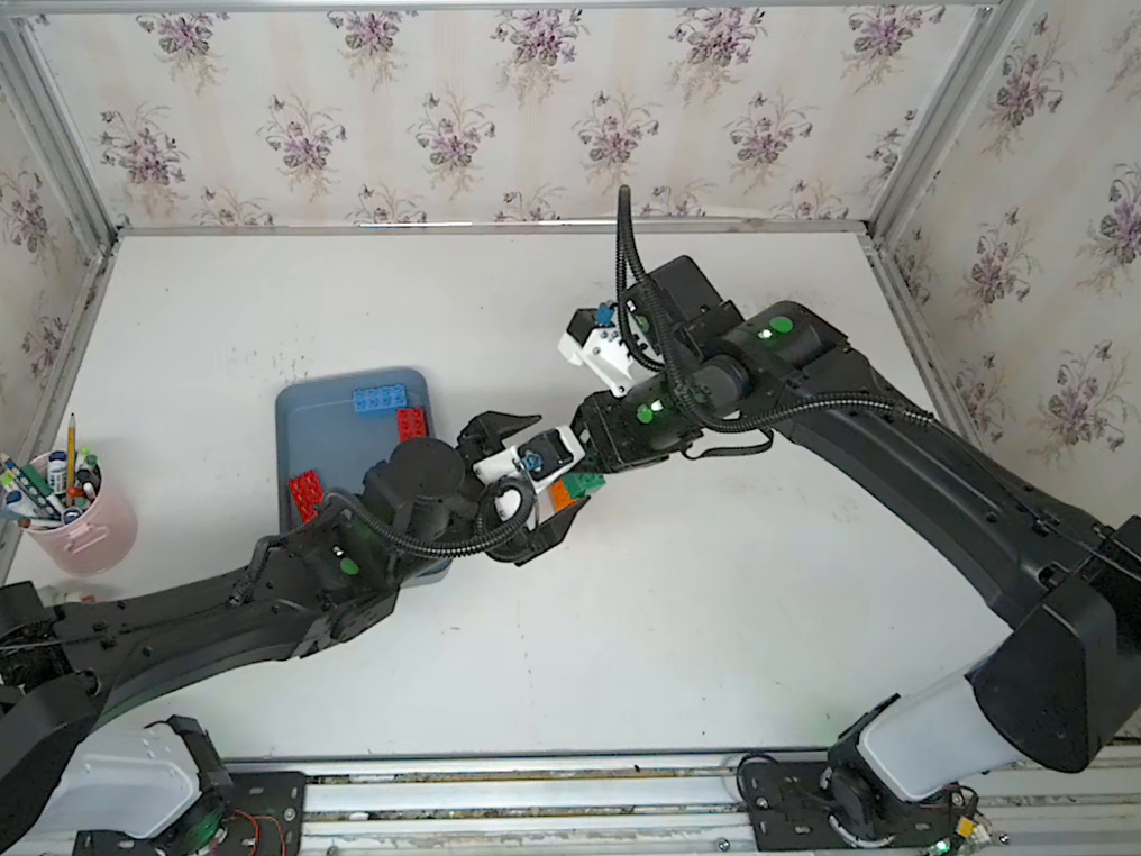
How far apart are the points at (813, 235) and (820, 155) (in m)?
0.124
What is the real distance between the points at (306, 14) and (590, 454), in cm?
65.5
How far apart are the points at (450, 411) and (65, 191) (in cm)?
64.3
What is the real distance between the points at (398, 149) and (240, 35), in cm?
26.0
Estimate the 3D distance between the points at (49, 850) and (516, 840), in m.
0.414
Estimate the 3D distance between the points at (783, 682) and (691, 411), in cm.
41.6
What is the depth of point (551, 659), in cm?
84.7
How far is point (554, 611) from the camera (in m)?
0.873
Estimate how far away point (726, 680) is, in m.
0.829
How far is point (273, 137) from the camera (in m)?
1.160
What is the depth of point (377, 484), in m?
0.591
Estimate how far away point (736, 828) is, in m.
0.742
